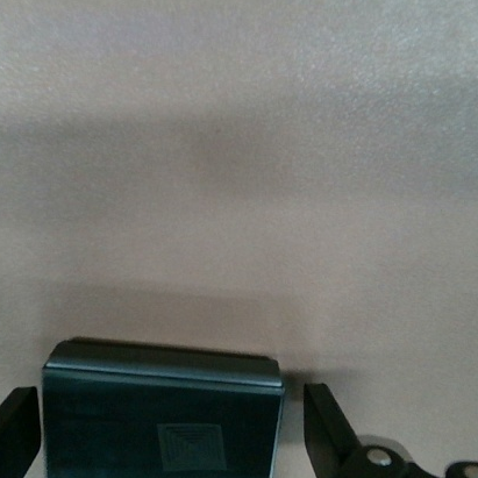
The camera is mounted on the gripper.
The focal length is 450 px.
Q: how far the phone near <162, 426> from gripper fingers
A: approx 1.3 in
